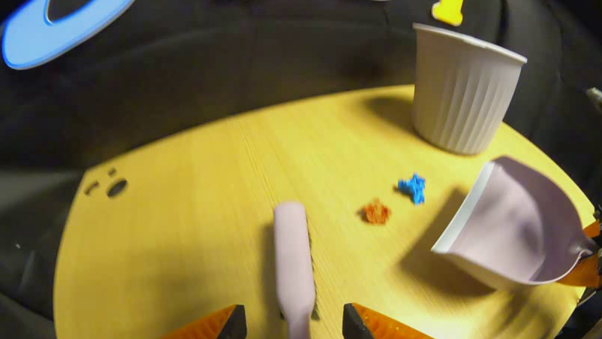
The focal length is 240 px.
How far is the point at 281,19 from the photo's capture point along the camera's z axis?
13.06 inches

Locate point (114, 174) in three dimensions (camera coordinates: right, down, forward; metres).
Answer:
(-0.347, -0.003, 0.353)

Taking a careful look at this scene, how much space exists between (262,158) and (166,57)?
9.84 inches

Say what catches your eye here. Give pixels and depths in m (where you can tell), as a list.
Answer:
- orange scrap (376, 211)
- white ribbed garbage bin (462, 90): 0.253 m
- dustpan (509, 225)
- yellow desktop (182, 240): 0.241 m
- pale pink small broom (294, 264)

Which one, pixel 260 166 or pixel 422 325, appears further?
pixel 260 166

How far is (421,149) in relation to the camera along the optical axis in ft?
1.090

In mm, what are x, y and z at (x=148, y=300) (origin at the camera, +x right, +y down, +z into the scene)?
(-161, 151, 180)

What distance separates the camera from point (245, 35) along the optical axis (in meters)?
0.333

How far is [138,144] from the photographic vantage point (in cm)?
39.4

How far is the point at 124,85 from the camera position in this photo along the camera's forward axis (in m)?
0.300

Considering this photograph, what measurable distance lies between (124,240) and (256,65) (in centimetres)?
37.6

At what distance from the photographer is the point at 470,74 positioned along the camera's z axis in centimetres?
22.6

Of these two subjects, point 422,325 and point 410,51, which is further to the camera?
point 410,51

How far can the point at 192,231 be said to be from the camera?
9.83 inches

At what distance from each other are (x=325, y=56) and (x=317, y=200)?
1.050 feet

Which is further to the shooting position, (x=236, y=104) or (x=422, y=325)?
(x=236, y=104)

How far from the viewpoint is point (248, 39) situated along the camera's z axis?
1.120 feet

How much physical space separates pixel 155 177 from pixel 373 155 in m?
0.334
